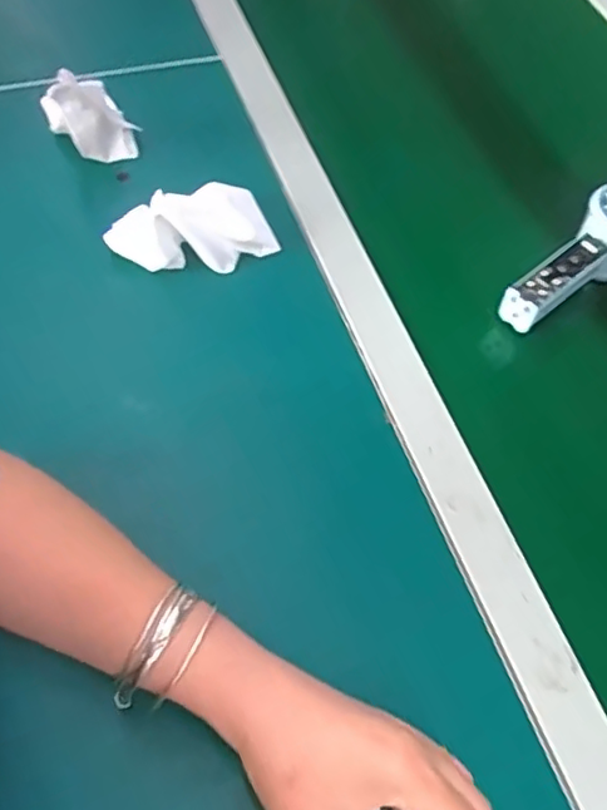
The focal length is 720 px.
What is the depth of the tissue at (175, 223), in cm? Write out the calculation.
Edge pixels: (106, 245), (267, 221)
Physical span ≈ 12.6 cm
Span in the image = √((267 - 106)² + (245 - 221)²) = 163 px
Depth = focal length · physical span / span in the image = 720 · 12.6 / 163 = 55.7 cm
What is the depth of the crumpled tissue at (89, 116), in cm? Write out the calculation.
Edge pixels: (50, 85), (137, 157)
Physical span ≈ 9.3 cm
Span in the image = √((137 - 50)² + (157 - 85)²) = 113 px
Depth = focal length · physical span / span in the image = 720 · 9.3 / 113 = 59.3 cm
